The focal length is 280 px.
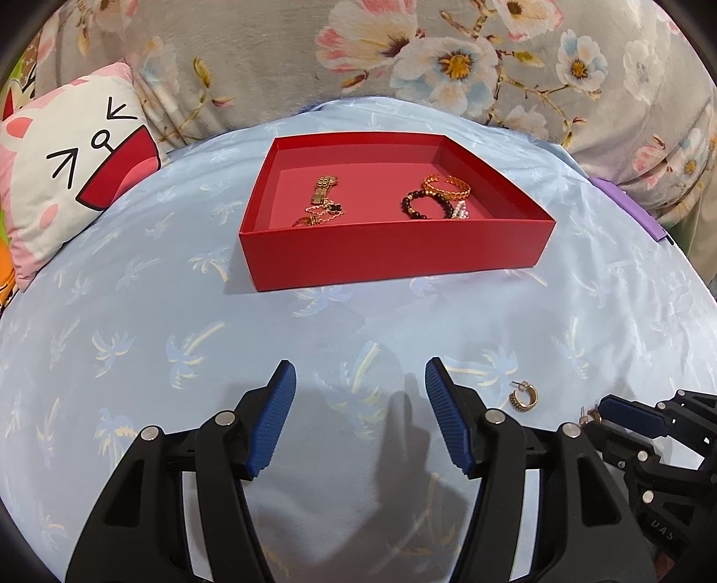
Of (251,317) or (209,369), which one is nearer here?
(209,369)

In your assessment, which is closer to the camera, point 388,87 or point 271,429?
point 271,429

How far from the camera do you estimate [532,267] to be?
0.708 ft

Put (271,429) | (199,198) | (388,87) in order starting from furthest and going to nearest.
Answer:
(388,87) > (199,198) > (271,429)

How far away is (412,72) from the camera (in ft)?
1.27

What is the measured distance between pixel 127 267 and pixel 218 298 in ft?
0.44

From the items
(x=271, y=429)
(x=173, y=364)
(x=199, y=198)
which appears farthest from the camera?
(x=199, y=198)

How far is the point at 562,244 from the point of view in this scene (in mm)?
248

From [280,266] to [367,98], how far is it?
438 millimetres

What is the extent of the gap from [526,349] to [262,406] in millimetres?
160

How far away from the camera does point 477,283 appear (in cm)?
19.7

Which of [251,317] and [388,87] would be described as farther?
[388,87]

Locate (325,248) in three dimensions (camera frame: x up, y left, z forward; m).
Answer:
(0.026, 0.021, 0.167)

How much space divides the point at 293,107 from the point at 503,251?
47.2 centimetres

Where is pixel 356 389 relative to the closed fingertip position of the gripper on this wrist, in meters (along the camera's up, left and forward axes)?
(-0.016, 0.001, 0.007)

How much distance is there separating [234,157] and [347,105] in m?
0.23

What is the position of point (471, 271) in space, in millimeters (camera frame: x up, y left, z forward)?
(16, -89, 205)

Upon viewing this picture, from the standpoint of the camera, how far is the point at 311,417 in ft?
0.41

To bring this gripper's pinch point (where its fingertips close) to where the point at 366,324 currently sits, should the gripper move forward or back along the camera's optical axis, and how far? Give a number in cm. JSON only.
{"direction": "forward", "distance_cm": 3.8}

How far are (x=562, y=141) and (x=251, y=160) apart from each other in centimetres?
68.6

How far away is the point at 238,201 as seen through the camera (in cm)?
28.5

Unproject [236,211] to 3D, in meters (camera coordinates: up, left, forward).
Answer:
(0.087, 0.132, 0.269)

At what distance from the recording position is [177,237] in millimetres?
237

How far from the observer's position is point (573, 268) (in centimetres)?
21.8

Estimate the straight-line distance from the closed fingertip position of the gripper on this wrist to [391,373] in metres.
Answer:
0.03

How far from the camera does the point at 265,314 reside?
0.564ft

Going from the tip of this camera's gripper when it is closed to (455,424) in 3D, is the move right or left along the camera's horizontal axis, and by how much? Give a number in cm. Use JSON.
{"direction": "right", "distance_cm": 3.1}
